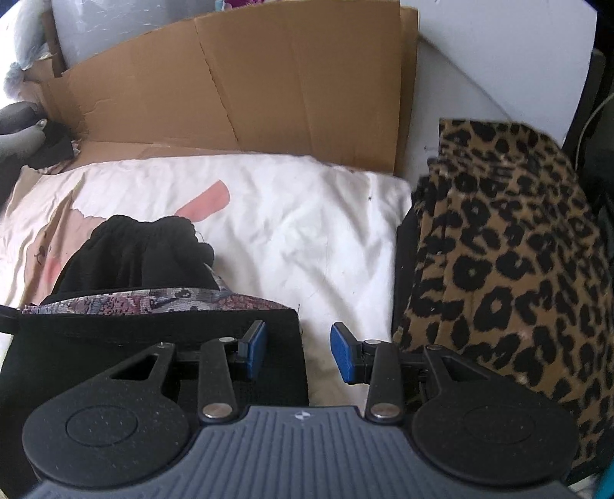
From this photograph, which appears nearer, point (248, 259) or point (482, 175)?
point (482, 175)

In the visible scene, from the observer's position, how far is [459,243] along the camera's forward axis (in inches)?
6.11

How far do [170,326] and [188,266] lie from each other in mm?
63

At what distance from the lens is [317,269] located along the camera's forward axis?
241mm

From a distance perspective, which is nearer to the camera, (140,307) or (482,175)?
(140,307)

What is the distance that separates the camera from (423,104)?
25.1cm

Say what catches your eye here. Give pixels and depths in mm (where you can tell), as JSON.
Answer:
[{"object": "leopard-print garment", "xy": [507, 250], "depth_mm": 143}, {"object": "cardboard wall", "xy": [288, 96], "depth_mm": 288}, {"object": "band", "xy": [154, 303]}]

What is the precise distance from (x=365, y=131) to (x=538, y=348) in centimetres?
27.2

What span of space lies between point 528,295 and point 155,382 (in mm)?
179

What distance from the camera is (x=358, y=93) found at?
0.25 metres

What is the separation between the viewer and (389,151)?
303 mm

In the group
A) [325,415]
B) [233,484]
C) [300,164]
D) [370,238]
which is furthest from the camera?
[300,164]

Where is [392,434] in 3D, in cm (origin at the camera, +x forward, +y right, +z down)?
(5.0, 1.8, 3.7)

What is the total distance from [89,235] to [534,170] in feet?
1.67

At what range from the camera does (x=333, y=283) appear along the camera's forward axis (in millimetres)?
232

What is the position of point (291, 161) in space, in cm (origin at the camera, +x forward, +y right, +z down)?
(31.8, -1.6, -11.7)

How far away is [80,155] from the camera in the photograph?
20.04 inches

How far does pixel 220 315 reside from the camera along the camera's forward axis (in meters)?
0.15
